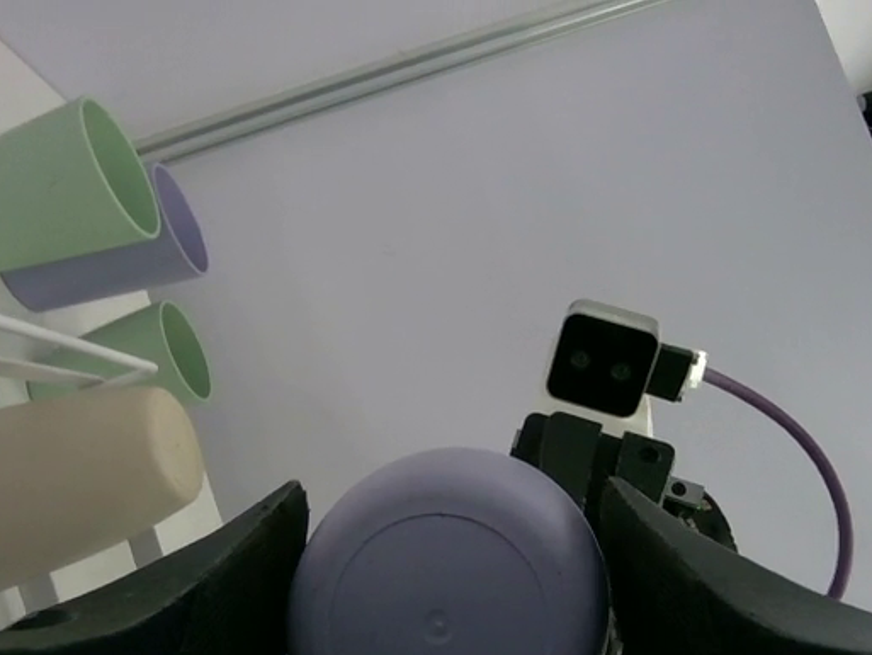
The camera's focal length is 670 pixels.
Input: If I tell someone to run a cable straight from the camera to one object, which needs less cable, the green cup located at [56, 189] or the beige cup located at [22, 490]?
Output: the beige cup
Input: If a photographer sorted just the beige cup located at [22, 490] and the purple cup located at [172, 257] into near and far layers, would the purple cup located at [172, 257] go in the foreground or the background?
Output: the background
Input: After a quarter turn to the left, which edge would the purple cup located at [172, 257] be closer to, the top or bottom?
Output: bottom
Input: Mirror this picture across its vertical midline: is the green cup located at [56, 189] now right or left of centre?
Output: right
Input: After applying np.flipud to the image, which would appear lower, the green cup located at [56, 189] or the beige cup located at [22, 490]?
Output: the green cup
